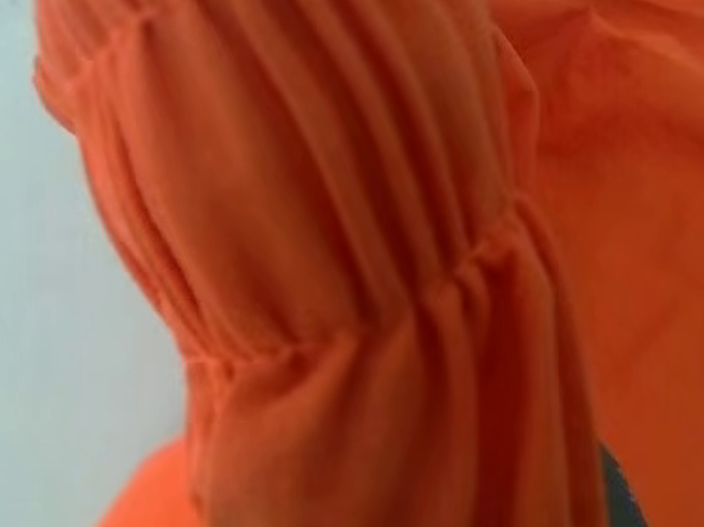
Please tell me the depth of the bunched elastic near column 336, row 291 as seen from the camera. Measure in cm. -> Roughly 7.1 centimeters.
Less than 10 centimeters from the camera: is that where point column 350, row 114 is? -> yes
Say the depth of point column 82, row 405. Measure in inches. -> It's 9.4 inches away.
